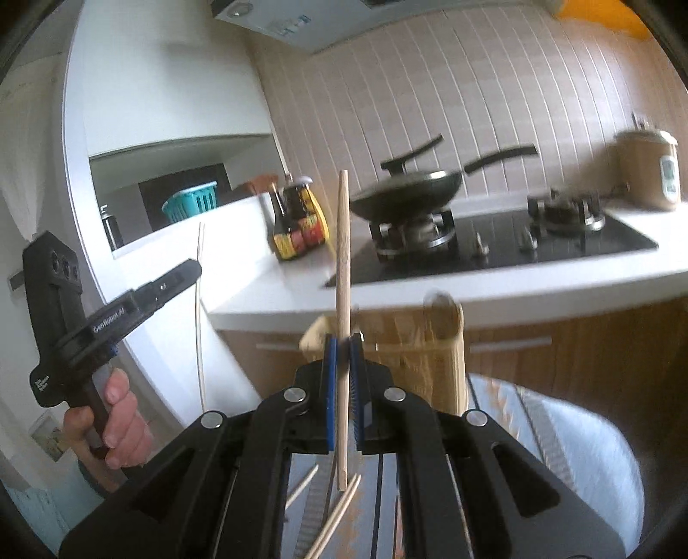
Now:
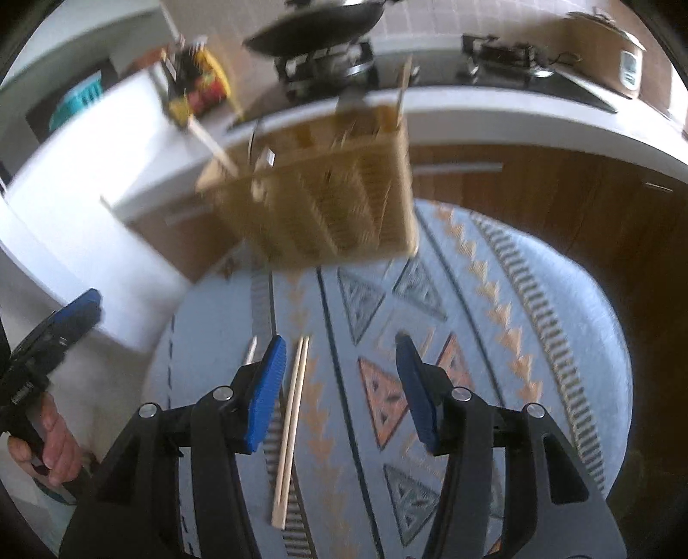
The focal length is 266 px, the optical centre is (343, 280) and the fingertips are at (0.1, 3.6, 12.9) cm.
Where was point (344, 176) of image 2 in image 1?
[413, 366]
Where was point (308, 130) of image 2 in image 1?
[393, 317]
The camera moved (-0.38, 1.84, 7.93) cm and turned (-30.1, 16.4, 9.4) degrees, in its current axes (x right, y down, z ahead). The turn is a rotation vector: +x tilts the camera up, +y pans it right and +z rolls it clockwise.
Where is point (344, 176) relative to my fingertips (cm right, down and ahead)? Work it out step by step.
Same point in image 1: (413, 366)
Lens distortion: too large to triangulate
Depth by eye: about 19.0 cm
Right of the camera: about 0.1 cm
Down from the camera: about -7.8 cm
From the fingertips = (right, down, depth) - fingertips = (0.1, -7.8, 19.0) - (0.1, 3.6, 12.9) = (0.0, -11.4, 6.1) cm
Would closing now pinch that exact spot? no
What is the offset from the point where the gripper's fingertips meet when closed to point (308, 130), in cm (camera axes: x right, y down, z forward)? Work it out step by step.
Same point in image 1: (393, 317)
Lens distortion: too large to triangulate
Depth by eye: about 22.3 cm
Right of the camera: about -3.3 cm
Down from the camera: about -14.3 cm
From the fingertips = (right, down, depth) - fingertips = (-3.3, -14.3, 22.3) - (0.1, 3.6, 12.9) = (-3.4, -17.9, 9.4) cm
Would closing now pinch that exact spot? no
